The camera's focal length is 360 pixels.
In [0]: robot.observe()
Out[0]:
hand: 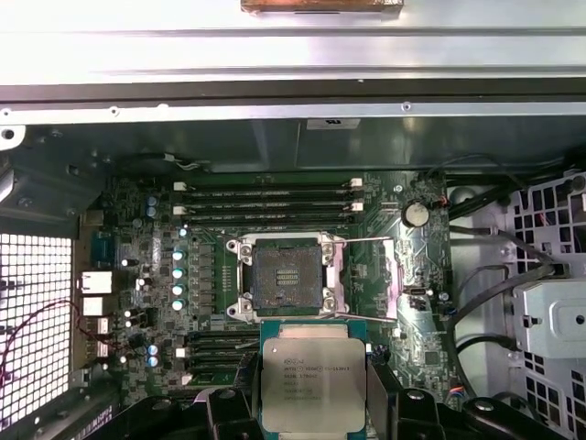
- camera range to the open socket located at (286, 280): 31.0 centimetres.
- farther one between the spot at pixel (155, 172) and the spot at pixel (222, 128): The spot at pixel (155, 172).
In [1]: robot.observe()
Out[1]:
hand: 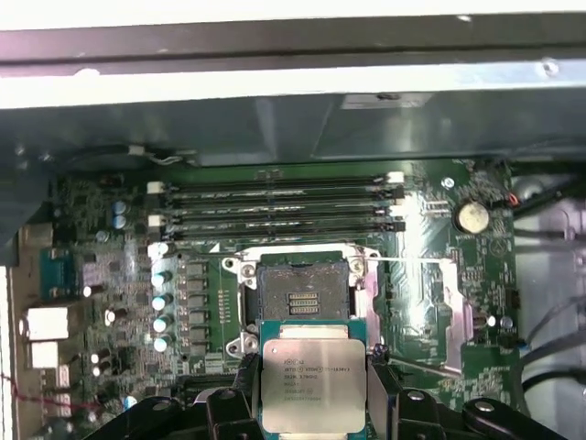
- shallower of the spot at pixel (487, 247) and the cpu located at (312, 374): The cpu located at (312, 374).
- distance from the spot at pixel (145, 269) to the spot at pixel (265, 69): 18.7 centimetres.
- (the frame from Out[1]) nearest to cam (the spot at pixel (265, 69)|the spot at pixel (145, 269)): The spot at pixel (265, 69).
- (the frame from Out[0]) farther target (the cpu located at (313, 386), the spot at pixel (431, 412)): The cpu located at (313, 386).
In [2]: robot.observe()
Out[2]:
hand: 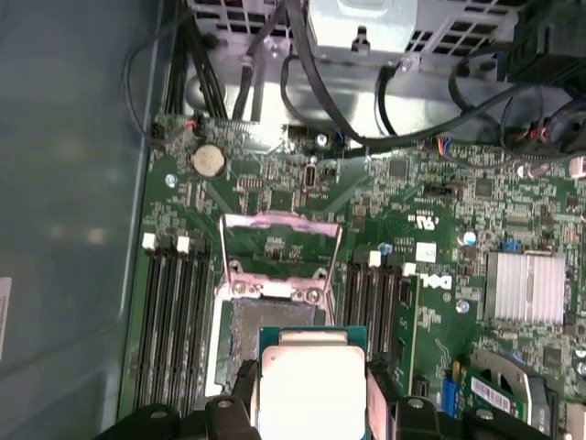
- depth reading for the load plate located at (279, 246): 23.6 centimetres.
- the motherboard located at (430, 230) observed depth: 23.9 centimetres.
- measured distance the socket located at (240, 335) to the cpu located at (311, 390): 9.0 centimetres.
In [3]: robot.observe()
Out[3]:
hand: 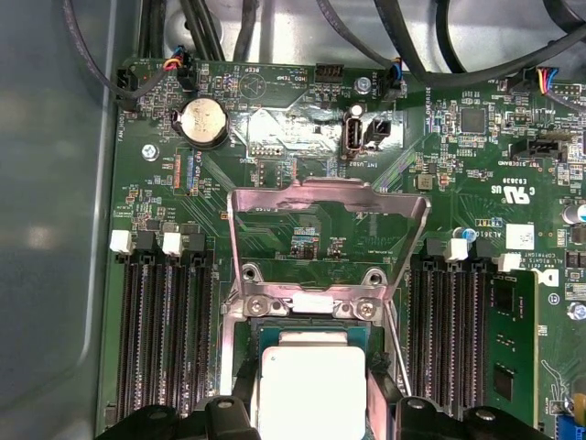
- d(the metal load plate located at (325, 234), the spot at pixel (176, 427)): 9.7 centimetres.
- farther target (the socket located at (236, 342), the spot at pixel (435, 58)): The spot at pixel (435, 58).
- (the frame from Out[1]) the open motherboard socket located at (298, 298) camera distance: 23.7 centimetres.
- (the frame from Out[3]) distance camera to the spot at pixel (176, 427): 9.3 centimetres.
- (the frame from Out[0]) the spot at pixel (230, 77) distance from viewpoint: 34.3 centimetres.
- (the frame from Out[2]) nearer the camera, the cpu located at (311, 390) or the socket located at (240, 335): The cpu.
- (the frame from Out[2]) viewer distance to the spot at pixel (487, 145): 25.5 centimetres.
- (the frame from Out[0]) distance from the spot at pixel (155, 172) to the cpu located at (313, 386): 23.1 centimetres.
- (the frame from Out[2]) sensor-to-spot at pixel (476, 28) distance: 22.1 centimetres.
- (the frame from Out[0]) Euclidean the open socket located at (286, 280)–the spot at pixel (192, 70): 21.5 centimetres.
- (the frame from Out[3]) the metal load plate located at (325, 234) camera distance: 16.4 centimetres.
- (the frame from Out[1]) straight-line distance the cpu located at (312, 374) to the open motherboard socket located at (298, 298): 8.9 centimetres.
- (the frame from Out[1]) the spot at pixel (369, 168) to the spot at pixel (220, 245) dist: 11.0 centimetres.
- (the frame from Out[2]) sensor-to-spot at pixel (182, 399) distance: 22.7 centimetres.
